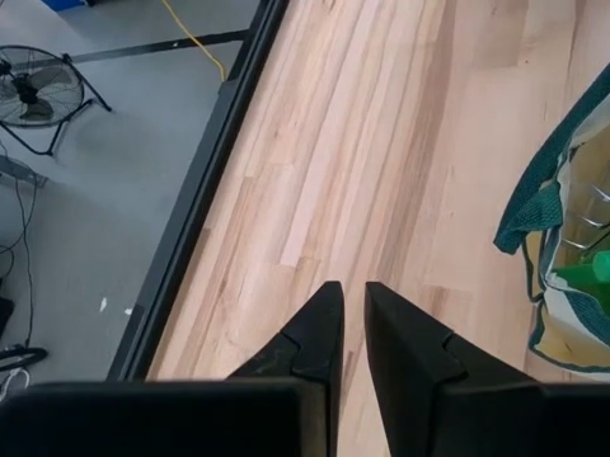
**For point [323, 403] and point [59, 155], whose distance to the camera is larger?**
point [59, 155]

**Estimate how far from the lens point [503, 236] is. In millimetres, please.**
roughly 229 mm

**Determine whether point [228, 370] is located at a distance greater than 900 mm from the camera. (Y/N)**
N

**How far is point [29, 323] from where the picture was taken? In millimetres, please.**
roughly 1899 mm

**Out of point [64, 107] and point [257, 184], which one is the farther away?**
point [64, 107]

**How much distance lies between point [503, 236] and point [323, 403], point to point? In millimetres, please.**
roughly 202 mm

